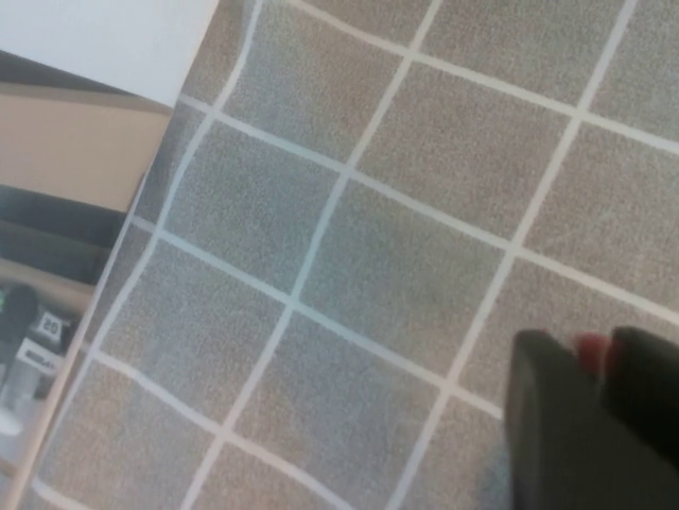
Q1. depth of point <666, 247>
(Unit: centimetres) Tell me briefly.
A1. Point <666, 247> lies at roughly 15.5 cm from the camera.

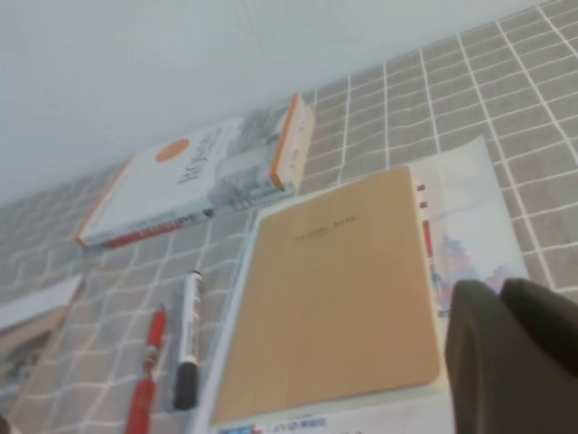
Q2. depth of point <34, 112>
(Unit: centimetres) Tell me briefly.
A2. Point <34, 112> lies at roughly 86.2 cm from the camera.

